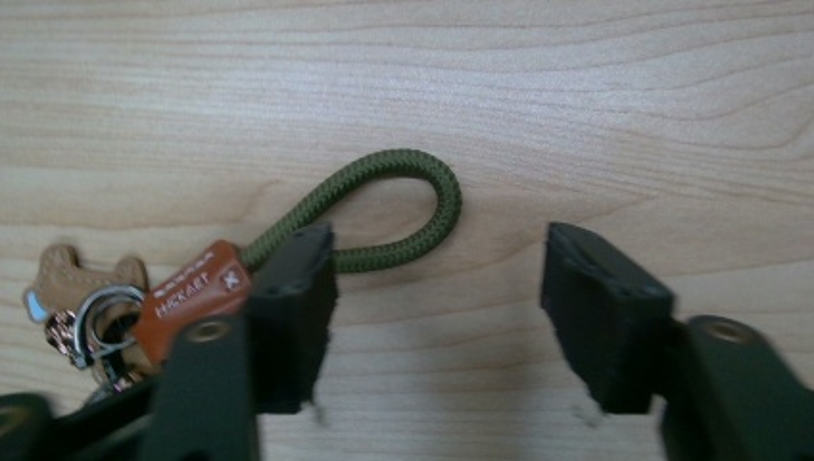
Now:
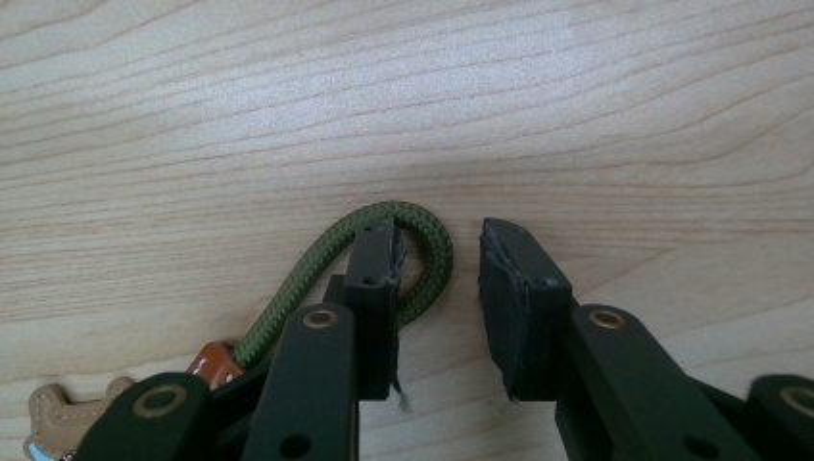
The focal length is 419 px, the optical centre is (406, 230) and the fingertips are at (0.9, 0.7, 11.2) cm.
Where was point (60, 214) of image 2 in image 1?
[104, 71]
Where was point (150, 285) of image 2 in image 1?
[171, 152]
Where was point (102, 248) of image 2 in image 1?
[134, 110]
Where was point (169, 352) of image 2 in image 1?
[175, 219]
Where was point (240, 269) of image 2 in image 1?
[257, 151]
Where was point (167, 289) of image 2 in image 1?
[186, 158]
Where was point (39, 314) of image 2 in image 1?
[62, 162]
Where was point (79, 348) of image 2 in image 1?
[92, 202]
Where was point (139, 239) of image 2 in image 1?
[170, 107]
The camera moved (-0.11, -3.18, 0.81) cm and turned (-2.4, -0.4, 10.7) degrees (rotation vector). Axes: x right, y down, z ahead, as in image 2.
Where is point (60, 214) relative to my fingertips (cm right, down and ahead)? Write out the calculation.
Same point in image 1: (104, 71)
Lens distortion: small
With the camera's turn undone = (104, 71) rotated by (2.4, 0.4, -10.7) degrees = (78, 111)
Shift in y = 111 - 214 = -103 px
Pixels from centre = 111 - 230 = -119 px
Depth = (focal length * move down - pixels from centre * move ahead) / shift = (419 * (-3.18) - (-119) * 0.81) / (-103) = (-1332.42 - (-96.39)) / (-103) = -1236.03 / (-103) = 12.0 cm
Right of the camera = (x - centre x) * depth / focal length = (60 - 406) * 12.0 / 419 = -9.9 cm
Down from the camera = (y - centre y) * depth / focal length = (214 - 230) * 12.0 / 419 = -0.5 cm
From the fingertips = (right, down, depth) - fingertips = (-9.9, -0.5, 12.0) - (0.9, 0.7, 11.2) = (-10.8, -1.2, 0.8) cm
Between the fingers? no
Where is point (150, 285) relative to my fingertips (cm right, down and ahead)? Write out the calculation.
Same point in image 1: (171, 152)
Lens distortion: small
With the camera's turn undone = (171, 152) rotated by (2.4, 0.4, -10.7) degrees = (161, 179)
Shift in y = 179 - 285 = -106 px
Pixels from centre = 179 - 230 = -51 px
Depth = (focal length * move down - pixels from centre * move ahead) / shift = (419 * (-3.18) - (-51) * 0.81) / (-106) = (-1332.42 - (-41.31)) / (-106) = -1291.11 / (-106) = 12.2 cm
Right of the camera = (x - centre x) * depth / focal length = (150 - 406) * 12.2 / 419 = -7.5 cm
Down from the camera = (y - centre y) * depth / focal length = (285 - 230) * 12.2 / 419 = 1.6 cm
From the fingertips = (right, down, depth) - fingertips = (-7.5, 1.6, 12.2) - (0.9, 0.7, 11.2) = (-8.4, 0.9, 1.0) cm
Between the fingers? no
